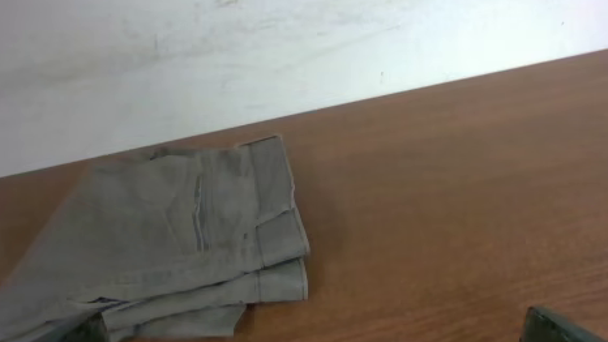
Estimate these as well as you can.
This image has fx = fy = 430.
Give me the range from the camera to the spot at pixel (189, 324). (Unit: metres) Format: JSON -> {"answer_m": 0.303}
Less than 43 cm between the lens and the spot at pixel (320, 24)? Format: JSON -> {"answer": false}
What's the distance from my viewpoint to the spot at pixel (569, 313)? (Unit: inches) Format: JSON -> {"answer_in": 10.6}
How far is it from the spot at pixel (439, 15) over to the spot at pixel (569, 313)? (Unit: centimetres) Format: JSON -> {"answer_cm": 43.7}
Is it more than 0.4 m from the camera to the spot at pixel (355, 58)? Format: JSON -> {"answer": true}
